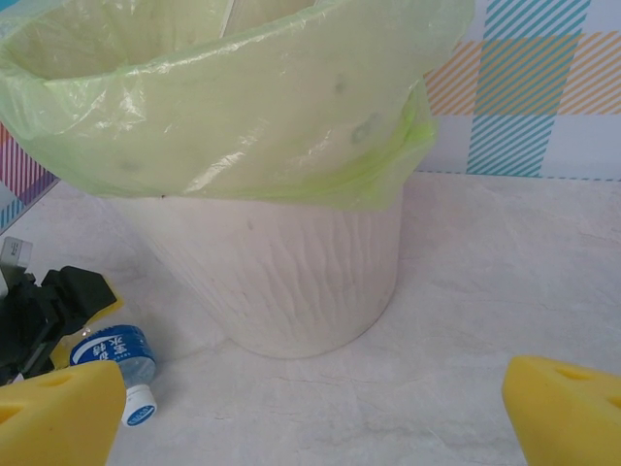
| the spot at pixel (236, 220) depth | 0.214 meters |
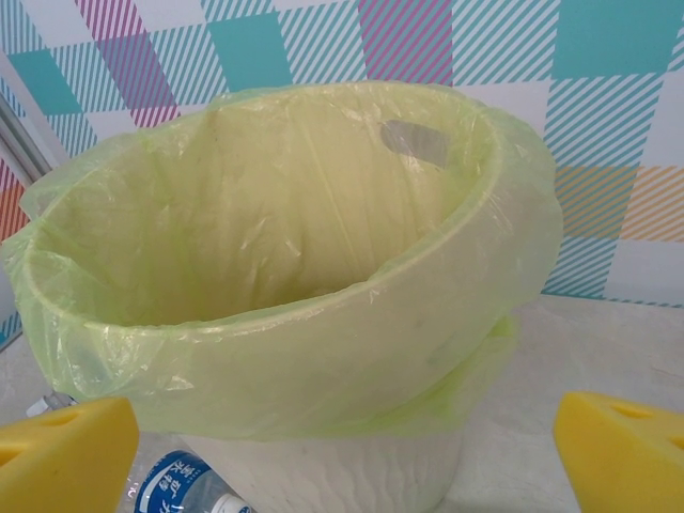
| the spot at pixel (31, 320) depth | 0.172 meters |
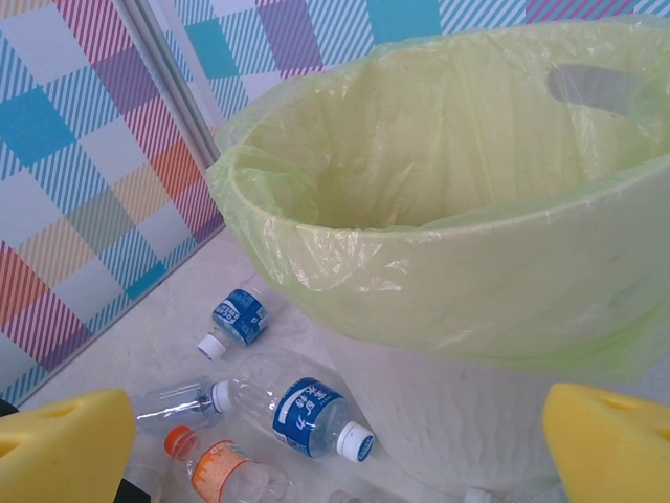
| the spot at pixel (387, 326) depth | 0.171 meters |
